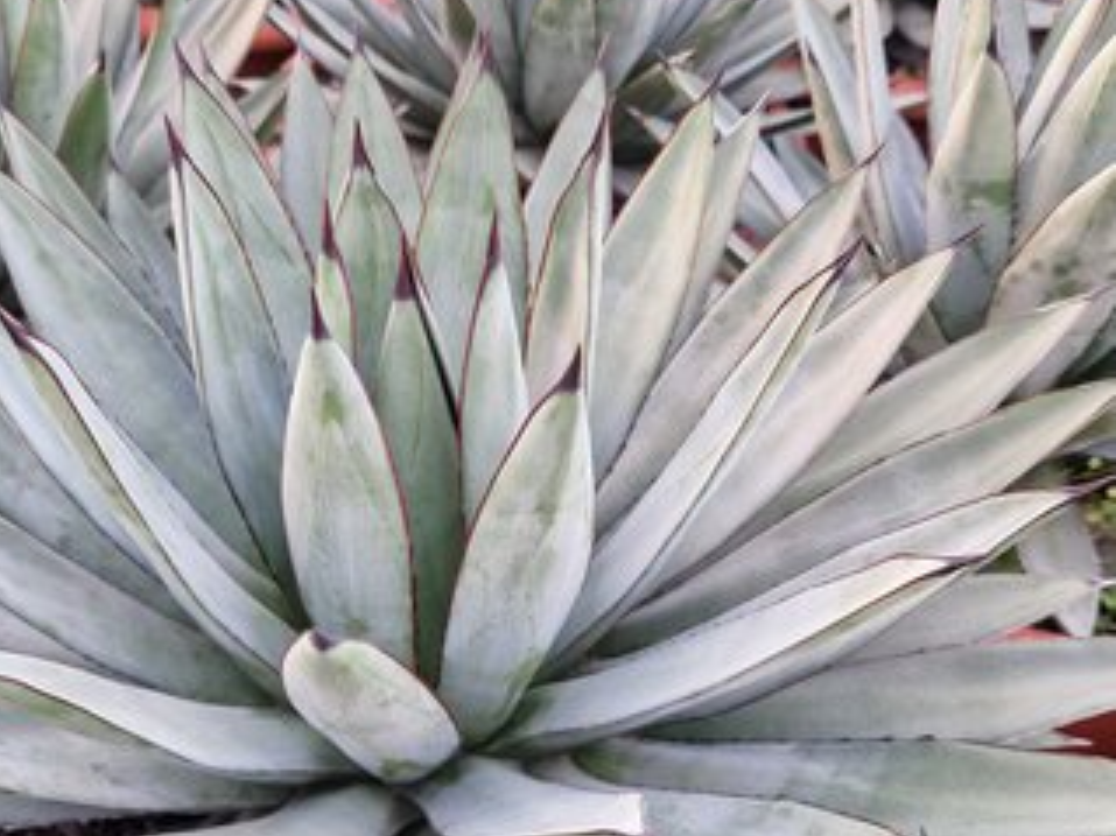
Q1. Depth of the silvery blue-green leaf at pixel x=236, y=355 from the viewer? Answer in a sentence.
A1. From the lens, the silvery blue-green leaf at pixel x=236, y=355 is about 0.893 m away.

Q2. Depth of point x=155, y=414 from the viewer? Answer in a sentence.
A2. From the lens, point x=155, y=414 is about 0.944 m away.

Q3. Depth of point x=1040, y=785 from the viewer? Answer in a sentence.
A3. From the lens, point x=1040, y=785 is about 0.855 m away.

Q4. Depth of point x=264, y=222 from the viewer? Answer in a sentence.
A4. From the lens, point x=264, y=222 is about 0.951 m away.

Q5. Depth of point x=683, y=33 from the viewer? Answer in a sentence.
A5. From the lens, point x=683, y=33 is about 1.397 m away.

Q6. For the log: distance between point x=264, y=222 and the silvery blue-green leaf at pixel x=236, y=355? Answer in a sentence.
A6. The Euclidean distance from point x=264, y=222 to the silvery blue-green leaf at pixel x=236, y=355 measures 0.079 m.

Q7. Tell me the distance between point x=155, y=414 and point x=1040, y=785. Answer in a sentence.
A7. A string stretched from point x=155, y=414 to point x=1040, y=785 would measure 0.346 m.

